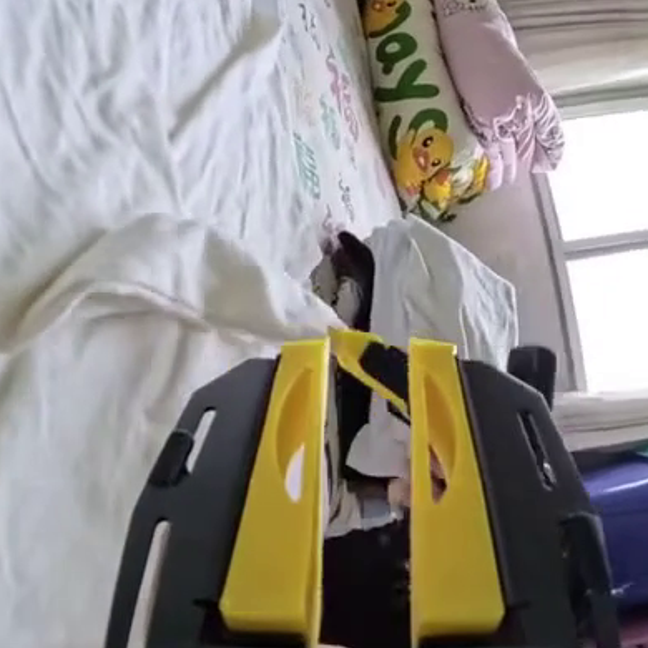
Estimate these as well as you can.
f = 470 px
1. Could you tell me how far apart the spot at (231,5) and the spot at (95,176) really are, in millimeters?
393 millimeters
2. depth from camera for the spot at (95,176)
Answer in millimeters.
249 millimeters
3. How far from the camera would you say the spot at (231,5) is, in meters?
0.495 meters
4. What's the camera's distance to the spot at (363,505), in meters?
0.675 meters
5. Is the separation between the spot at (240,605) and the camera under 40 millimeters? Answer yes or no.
no
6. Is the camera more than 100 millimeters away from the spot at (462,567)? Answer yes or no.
no
